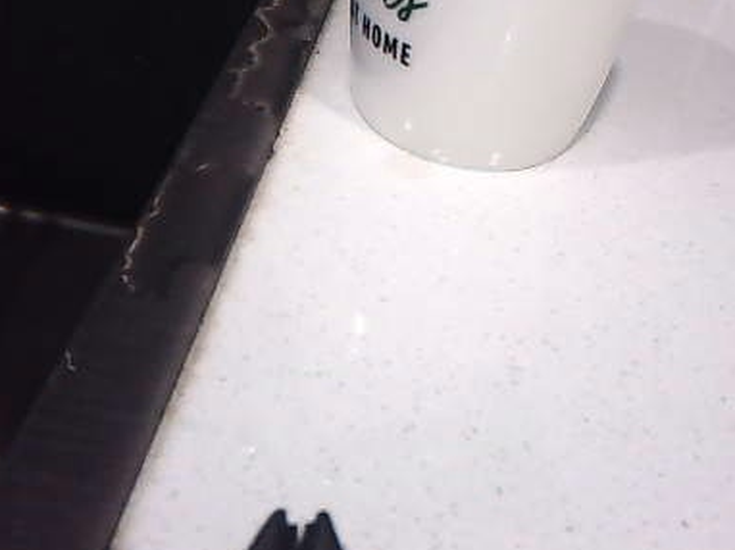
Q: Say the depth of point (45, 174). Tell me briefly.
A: The distance from the camera to point (45, 174) is 492mm.
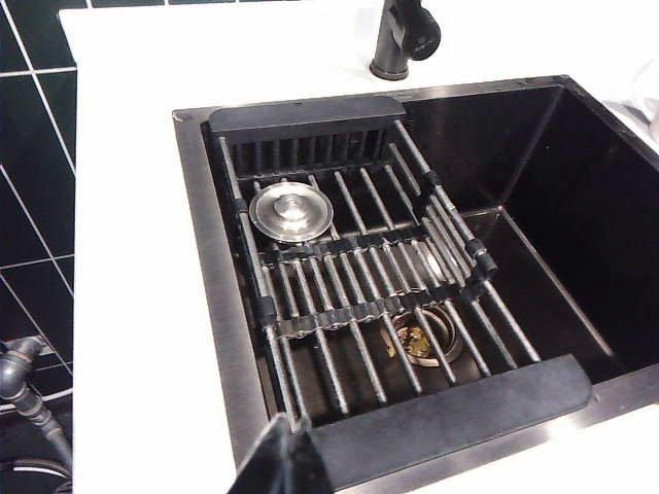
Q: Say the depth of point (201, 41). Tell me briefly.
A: The distance from the camera to point (201, 41) is 545mm.
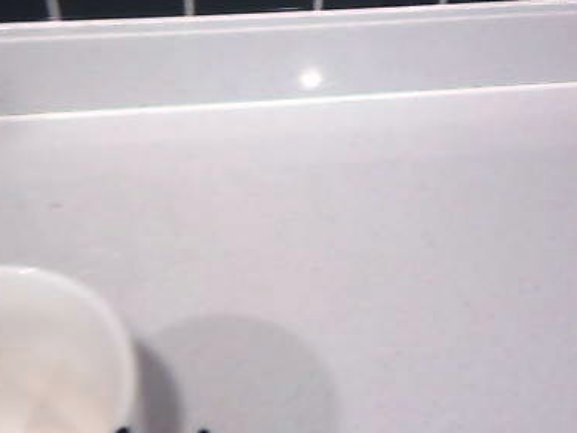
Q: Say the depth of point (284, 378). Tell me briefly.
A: The distance from the camera to point (284, 378) is 287mm.
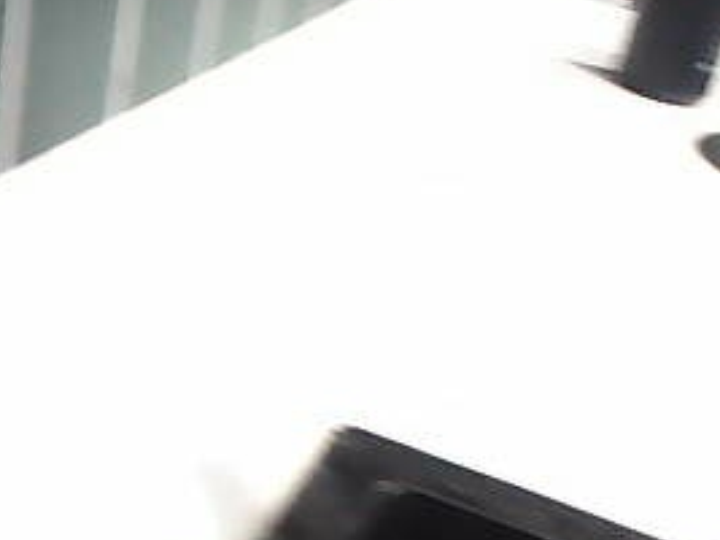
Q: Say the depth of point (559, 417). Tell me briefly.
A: The distance from the camera to point (559, 417) is 455mm.
